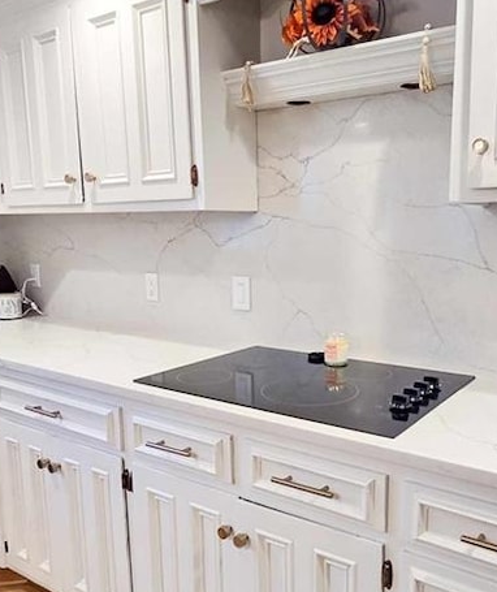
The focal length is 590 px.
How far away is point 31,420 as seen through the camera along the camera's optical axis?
2064 millimetres

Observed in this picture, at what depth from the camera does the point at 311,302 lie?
77.6 inches

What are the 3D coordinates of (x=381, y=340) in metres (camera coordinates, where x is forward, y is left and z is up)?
(1.81, -0.42, -0.14)

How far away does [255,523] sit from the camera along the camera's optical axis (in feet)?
4.67

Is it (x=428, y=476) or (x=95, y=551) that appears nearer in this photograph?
(x=428, y=476)

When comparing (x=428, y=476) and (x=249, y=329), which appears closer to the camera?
(x=428, y=476)

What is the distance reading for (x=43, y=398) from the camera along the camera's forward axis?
1.99 meters

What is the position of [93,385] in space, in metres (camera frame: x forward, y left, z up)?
(1.78, 0.45, -0.27)

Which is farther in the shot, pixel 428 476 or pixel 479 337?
pixel 479 337

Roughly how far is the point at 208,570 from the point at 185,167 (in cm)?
120

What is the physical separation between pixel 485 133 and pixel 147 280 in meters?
1.51

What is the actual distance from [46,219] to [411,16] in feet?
6.12

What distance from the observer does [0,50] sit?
99.4 inches

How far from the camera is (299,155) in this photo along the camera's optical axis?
6.45 feet

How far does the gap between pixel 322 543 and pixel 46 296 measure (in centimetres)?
206

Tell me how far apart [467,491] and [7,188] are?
7.34 feet

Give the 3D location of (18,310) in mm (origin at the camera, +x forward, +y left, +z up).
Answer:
(2895, 1054, -78)

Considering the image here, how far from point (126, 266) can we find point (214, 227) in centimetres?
51

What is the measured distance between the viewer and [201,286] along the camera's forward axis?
2.28 m

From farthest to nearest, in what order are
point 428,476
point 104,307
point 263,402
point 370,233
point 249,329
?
point 104,307, point 249,329, point 370,233, point 263,402, point 428,476

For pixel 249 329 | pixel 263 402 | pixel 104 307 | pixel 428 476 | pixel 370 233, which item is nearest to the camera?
pixel 428 476

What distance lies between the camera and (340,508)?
126cm

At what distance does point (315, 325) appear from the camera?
6.45 feet
